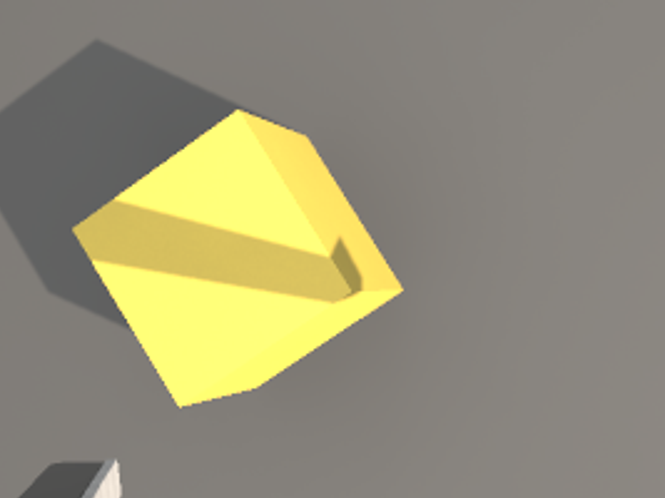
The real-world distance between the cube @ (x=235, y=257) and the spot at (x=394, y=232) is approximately four centimetres.
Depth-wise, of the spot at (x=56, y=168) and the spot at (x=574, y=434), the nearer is the spot at (x=574, y=434).
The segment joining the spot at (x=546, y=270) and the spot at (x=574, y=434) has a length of three centimetres.
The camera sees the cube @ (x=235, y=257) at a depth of twenty centimetres.
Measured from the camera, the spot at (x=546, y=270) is twenty-two centimetres away.
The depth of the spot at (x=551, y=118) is twenty-two centimetres.
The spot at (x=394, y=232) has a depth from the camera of twenty-three centimetres.
